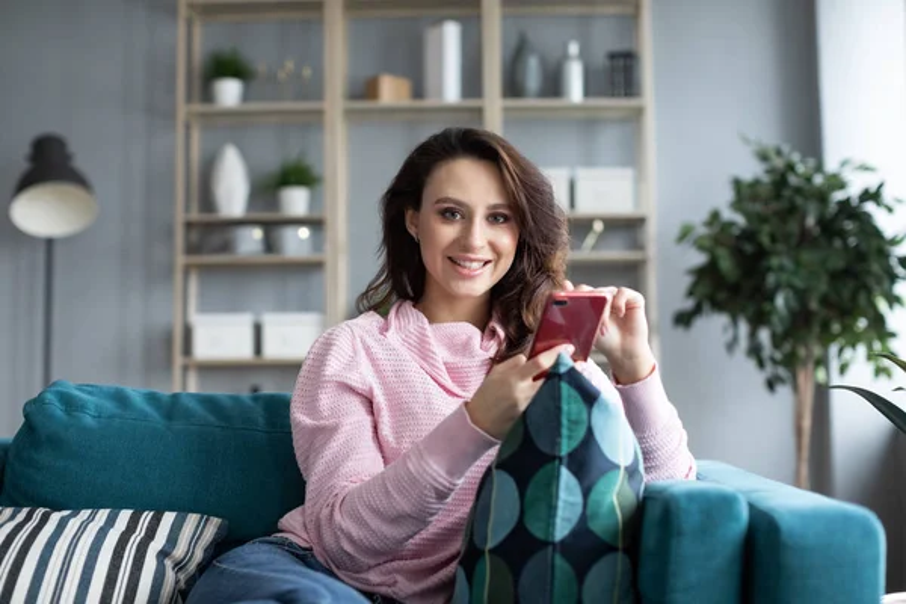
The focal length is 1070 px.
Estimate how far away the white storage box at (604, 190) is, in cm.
425.8
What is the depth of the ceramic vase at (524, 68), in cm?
436.3
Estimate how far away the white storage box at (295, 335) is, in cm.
430.1
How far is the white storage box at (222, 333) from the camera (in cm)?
431.2
